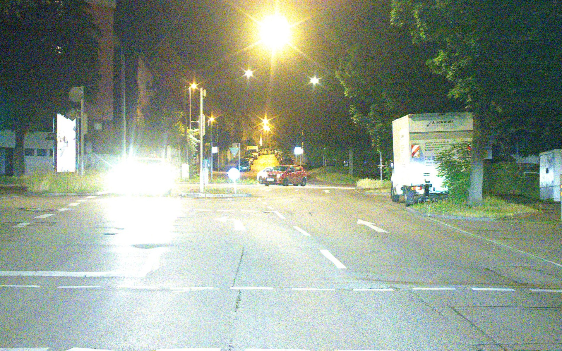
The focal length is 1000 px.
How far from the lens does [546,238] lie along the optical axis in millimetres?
19848

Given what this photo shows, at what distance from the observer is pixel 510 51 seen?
2670cm

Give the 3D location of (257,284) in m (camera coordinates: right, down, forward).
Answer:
(-0.27, 1.40, 12.51)

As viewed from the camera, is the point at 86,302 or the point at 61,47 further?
the point at 61,47

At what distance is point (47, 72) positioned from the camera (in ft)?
160

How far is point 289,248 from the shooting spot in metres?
17.6

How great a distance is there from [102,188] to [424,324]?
1214 inches

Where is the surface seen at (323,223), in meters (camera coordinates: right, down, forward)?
(1.10, 1.26, 24.80)

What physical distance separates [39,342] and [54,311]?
6.08ft

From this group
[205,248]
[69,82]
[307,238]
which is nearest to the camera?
[205,248]

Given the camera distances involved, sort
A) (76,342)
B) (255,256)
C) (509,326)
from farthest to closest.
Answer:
1. (255,256)
2. (509,326)
3. (76,342)

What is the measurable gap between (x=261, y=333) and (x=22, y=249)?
8920mm

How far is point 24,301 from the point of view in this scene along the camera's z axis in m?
10.8

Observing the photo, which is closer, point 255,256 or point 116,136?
point 255,256

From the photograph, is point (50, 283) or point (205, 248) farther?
point (205, 248)

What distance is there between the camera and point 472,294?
1163 centimetres

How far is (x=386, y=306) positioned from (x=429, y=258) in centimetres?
558

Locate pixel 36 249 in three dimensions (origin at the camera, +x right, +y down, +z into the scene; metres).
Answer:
(-4.07, 1.29, 16.84)

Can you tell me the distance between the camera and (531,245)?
18394 millimetres

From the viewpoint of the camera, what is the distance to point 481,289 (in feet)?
39.5

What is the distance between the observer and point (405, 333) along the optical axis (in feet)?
29.4

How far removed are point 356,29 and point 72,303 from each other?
35779 mm

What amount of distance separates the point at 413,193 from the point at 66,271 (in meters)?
21.8
